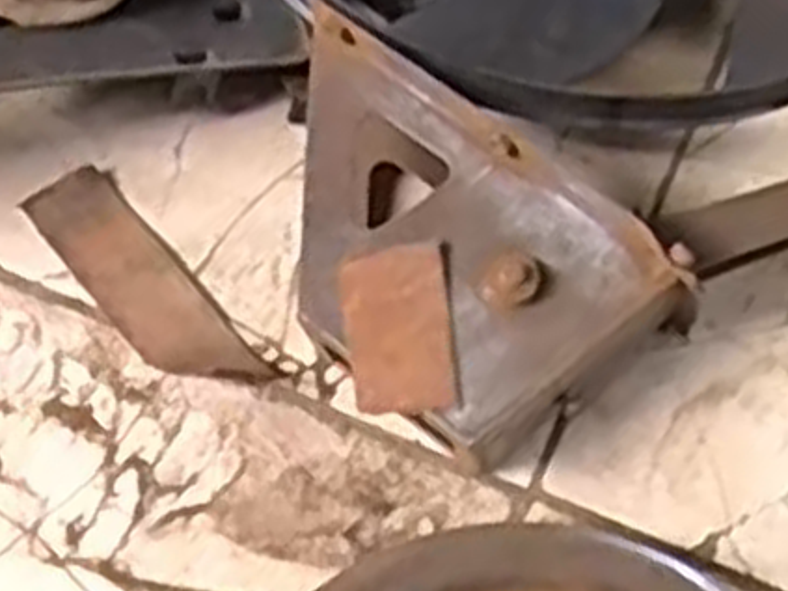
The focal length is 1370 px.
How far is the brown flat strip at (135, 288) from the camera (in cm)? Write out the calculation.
Opposite edges: (71, 171), (248, 383)
Real span: about 15.1 cm
Apparent span = sqrt((248 - 71)^2 + (383 - 171)^2) = 276 px
Depth = focal length * real span / apparent span = 1370 * 15.1 / 276 = 75.0 cm
